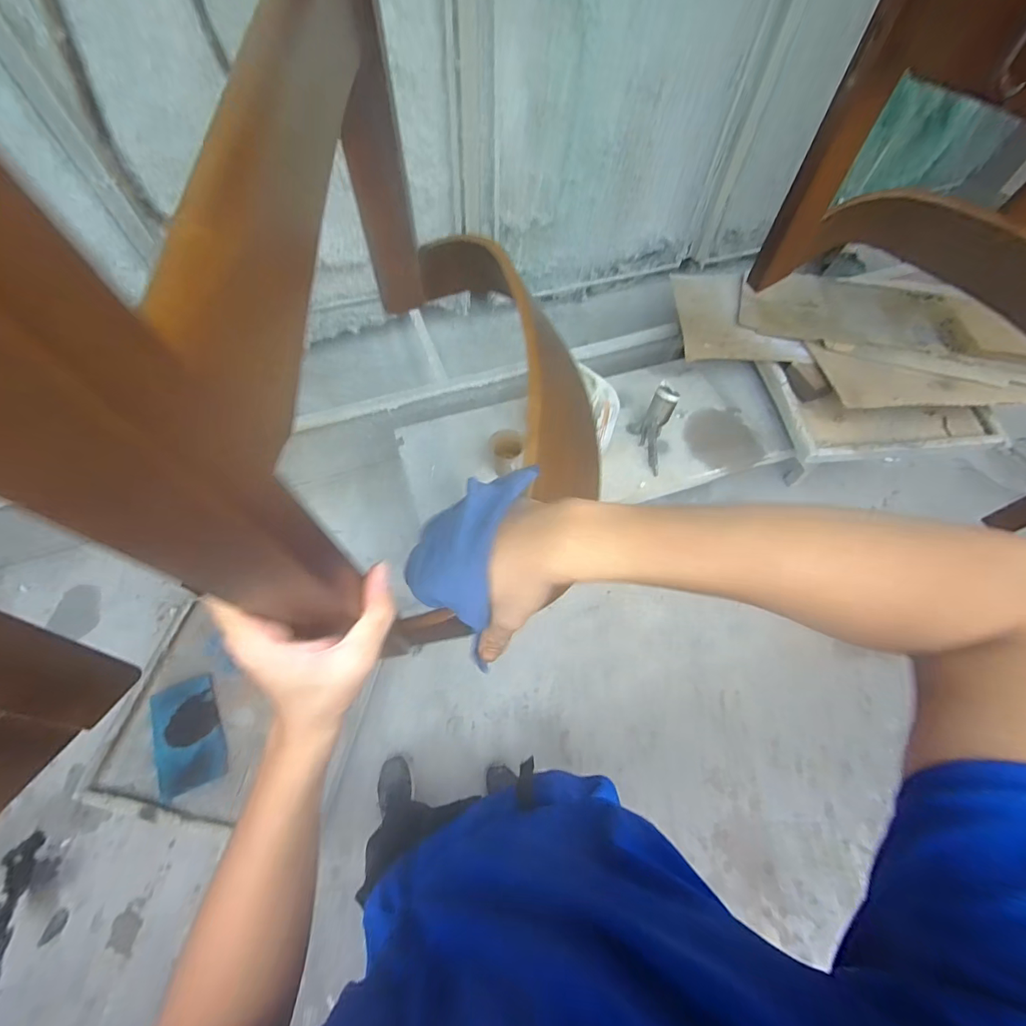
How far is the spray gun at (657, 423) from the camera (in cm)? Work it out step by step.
Opposite edges: (674, 389), (650, 472)
Physical span ~ 28.0 cm
Span in the image = sqrt((674 - 650)**2 + (472 - 389)**2) = 86 px
Focal length ~ 450 px
Depth = focal length * physical span / span in the image = 450 * 28.0 / 86 = 146.5 cm
